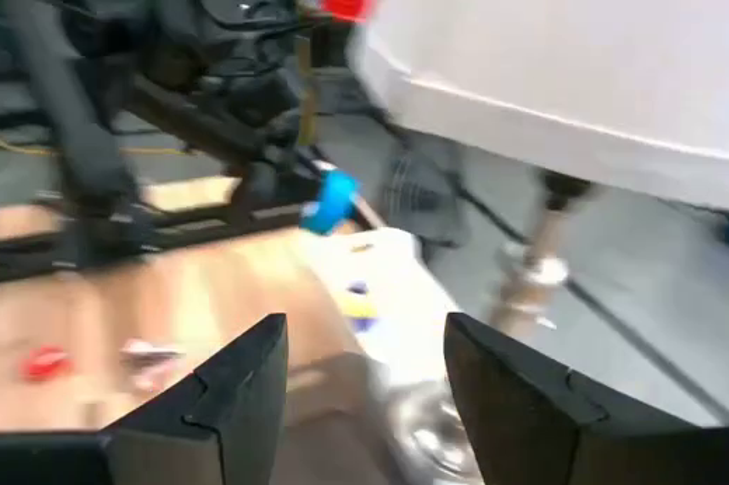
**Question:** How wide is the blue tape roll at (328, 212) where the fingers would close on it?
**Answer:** The blue tape roll at (328, 212): about 3.6 cm.

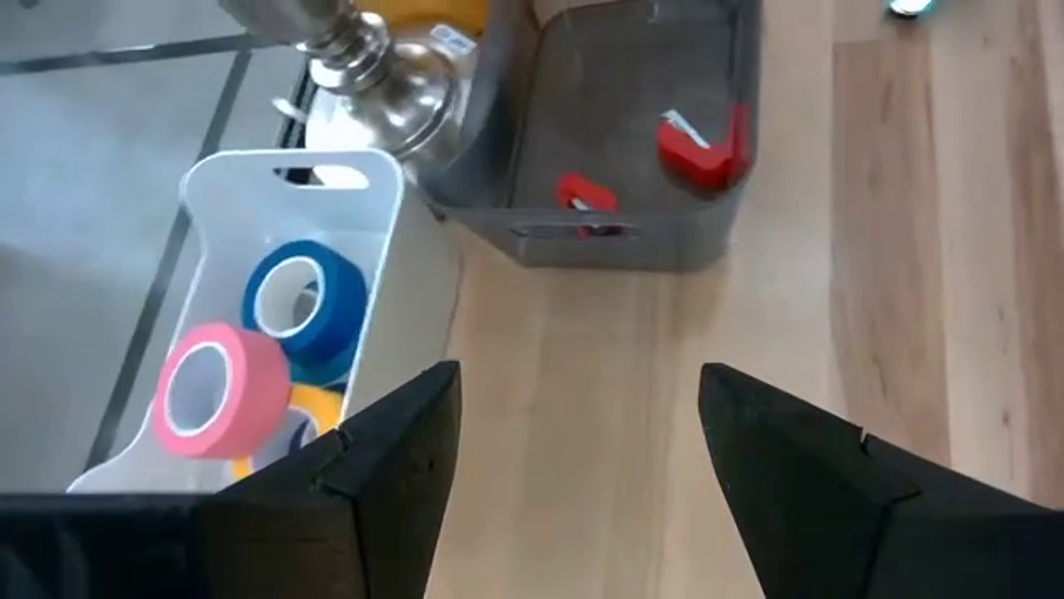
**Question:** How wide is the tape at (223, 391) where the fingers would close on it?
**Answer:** The tape at (223, 391): about 6.1 cm.

